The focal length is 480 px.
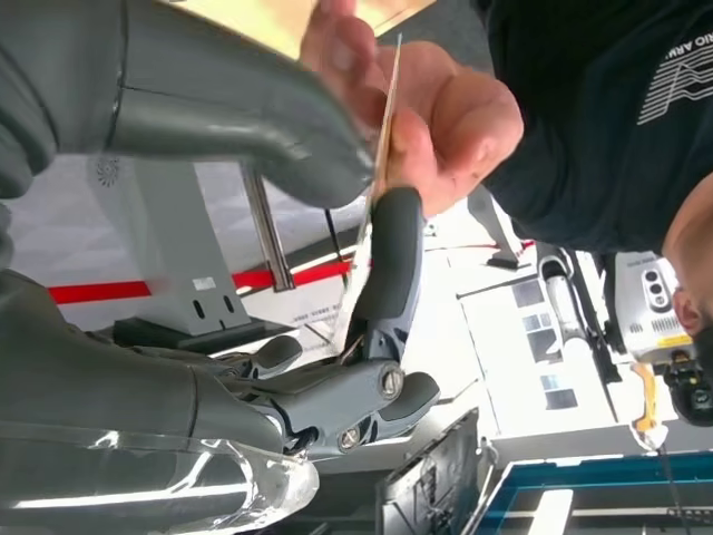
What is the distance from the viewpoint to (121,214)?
118.4 centimetres

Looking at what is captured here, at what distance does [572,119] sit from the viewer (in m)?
0.650

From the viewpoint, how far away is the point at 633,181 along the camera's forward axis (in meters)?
0.652

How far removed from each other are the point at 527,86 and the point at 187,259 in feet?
2.797

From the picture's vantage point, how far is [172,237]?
1.158 metres

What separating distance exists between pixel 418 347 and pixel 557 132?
503.8 centimetres

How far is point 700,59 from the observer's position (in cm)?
63.1

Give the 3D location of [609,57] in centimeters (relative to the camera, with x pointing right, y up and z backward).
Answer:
(32.9, 27.3, -63.5)

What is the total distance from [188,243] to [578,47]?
3.042 ft

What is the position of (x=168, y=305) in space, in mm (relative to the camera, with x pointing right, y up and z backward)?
(-445, -91, -1119)

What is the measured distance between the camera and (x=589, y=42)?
0.645 meters

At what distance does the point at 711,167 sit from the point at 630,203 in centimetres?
11.0

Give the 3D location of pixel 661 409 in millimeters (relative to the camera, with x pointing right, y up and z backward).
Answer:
(980, -458, -1565)

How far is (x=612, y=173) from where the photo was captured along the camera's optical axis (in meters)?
0.650

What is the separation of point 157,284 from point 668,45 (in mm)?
1066

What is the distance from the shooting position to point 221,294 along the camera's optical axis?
47.99 inches

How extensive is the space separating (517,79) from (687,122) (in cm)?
22.6

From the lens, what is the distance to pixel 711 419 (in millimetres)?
1607
